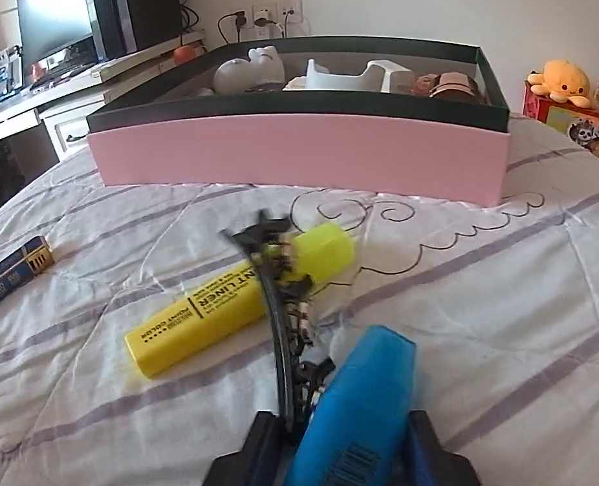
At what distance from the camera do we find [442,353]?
12.9 cm

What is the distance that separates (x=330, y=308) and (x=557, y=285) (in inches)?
3.96

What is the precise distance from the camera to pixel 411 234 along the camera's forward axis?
187 mm

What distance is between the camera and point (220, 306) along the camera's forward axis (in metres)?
0.148

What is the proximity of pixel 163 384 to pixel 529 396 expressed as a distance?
0.129m

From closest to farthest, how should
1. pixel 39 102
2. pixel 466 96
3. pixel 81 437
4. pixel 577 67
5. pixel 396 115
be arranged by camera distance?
pixel 81 437 < pixel 396 115 < pixel 466 96 < pixel 577 67 < pixel 39 102

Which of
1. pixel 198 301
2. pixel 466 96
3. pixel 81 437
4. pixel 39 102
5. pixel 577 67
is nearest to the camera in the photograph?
pixel 81 437

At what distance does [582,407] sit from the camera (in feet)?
0.329

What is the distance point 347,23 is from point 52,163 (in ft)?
5.678

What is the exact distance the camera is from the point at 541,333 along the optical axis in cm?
12.9

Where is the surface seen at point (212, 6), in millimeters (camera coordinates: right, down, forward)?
(-325, -871, 1239)

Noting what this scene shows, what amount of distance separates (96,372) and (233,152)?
150mm

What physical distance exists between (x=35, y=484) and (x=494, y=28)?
1384 mm

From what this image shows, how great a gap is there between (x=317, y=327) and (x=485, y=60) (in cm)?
28.5

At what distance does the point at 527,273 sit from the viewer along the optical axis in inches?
6.12

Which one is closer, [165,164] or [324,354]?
[324,354]

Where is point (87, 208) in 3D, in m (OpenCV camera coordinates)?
(-0.153, -0.032, 0.262)

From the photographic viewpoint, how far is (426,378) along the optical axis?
0.121m

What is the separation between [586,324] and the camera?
128 millimetres

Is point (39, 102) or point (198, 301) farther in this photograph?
point (39, 102)

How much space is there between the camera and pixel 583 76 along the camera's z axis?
2.777 feet

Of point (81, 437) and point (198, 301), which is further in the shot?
point (198, 301)

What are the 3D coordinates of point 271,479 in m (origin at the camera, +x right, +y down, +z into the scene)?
(-0.009, 0.062, 0.093)
